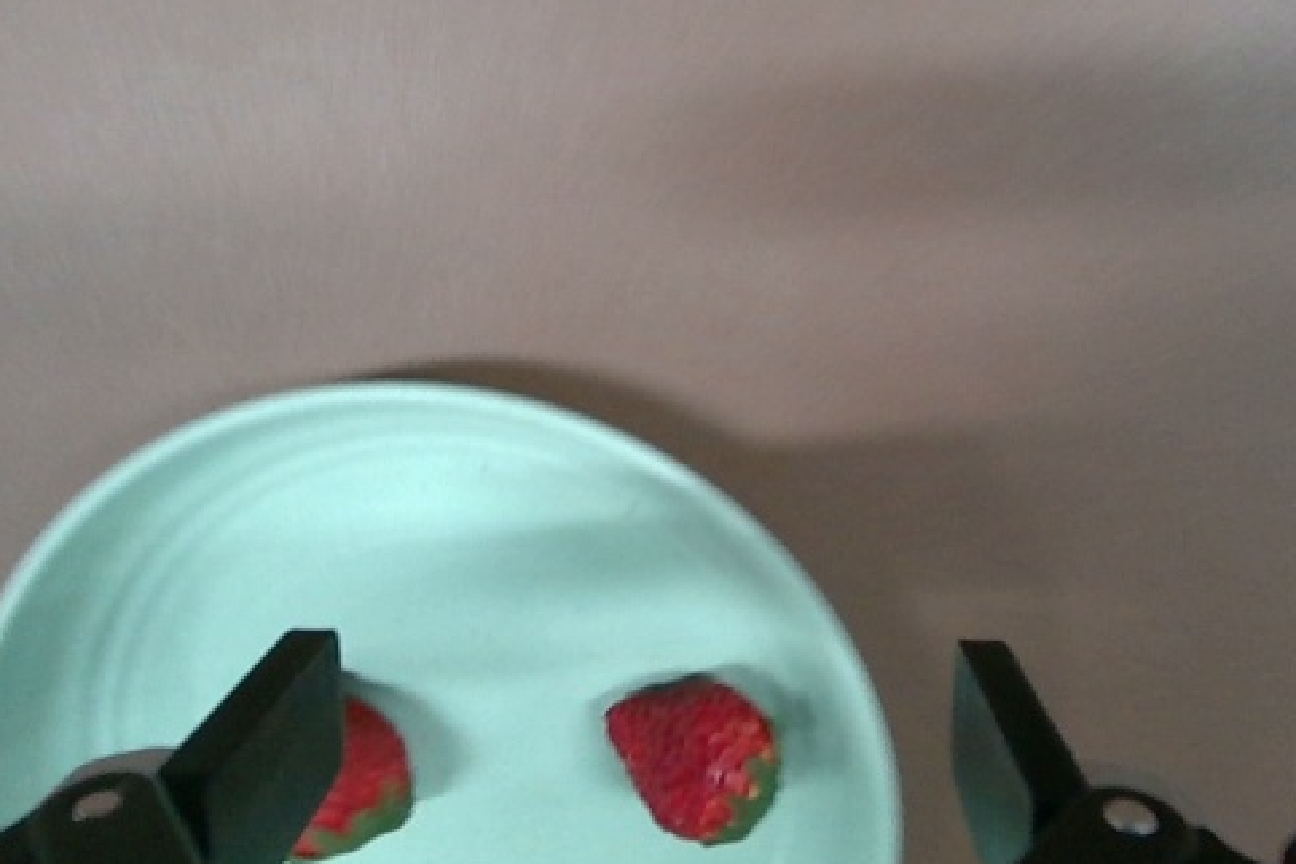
Estimate how far the red strawberry at x=696, y=747 lies from the pale mint-green plate at x=511, y=562 in the physical scene.
[A] 2.2 inches [B] 1.3 inches
=> A
will need to grip the red strawberry at x=696, y=747, how wide is it
[A] 1.2 inches [B] 2.0 inches
=> A
